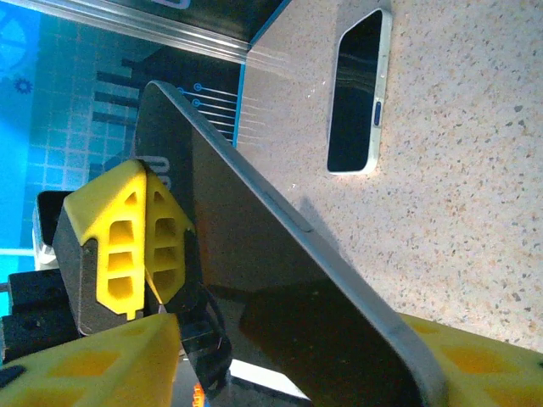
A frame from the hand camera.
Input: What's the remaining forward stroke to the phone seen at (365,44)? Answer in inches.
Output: 11.1
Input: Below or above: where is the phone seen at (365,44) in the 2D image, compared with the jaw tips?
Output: above
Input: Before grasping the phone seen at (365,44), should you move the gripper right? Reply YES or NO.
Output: YES
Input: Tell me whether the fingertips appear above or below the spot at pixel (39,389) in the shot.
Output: above
